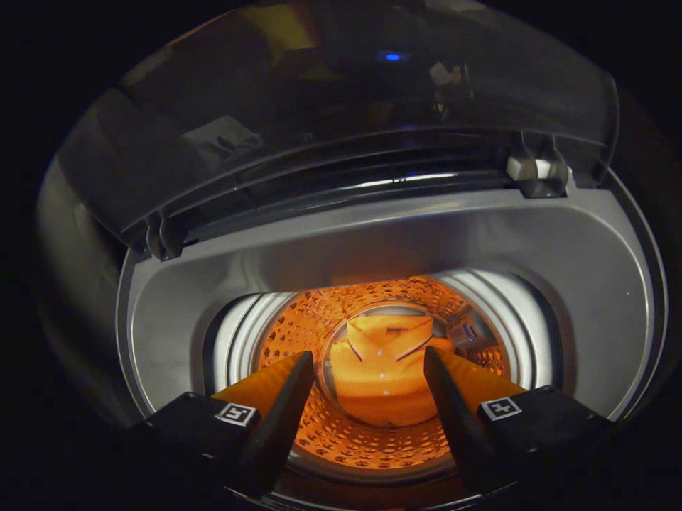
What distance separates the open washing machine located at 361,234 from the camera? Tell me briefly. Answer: About 0.103 meters.
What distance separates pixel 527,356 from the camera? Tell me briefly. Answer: About 0.110 meters.
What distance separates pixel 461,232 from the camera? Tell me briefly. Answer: About 0.097 meters.
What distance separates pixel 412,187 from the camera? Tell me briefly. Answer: About 0.101 meters.
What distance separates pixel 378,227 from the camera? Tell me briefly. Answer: About 0.099 meters.
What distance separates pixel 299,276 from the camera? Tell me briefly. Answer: About 0.133 meters.
